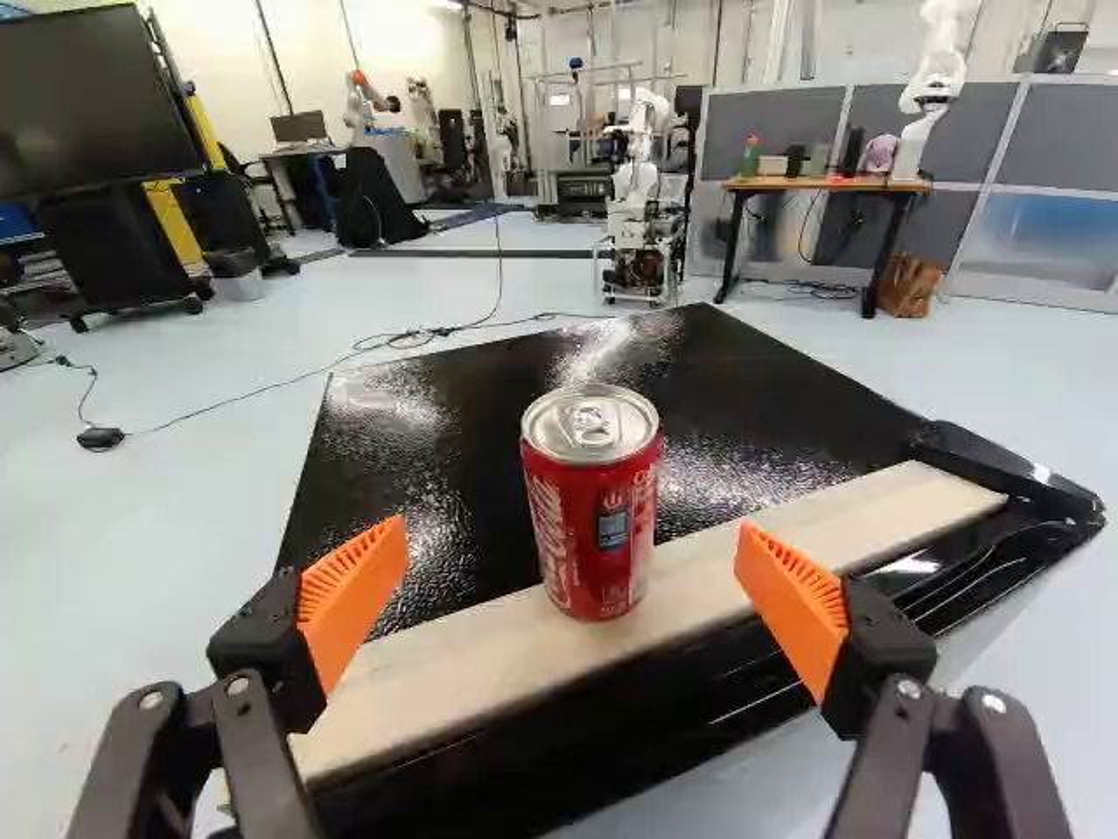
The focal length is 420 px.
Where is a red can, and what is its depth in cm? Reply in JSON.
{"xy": [591, 441], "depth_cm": 16.2}
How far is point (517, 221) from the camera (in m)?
5.751
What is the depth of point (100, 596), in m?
1.144
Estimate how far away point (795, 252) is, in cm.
303.7
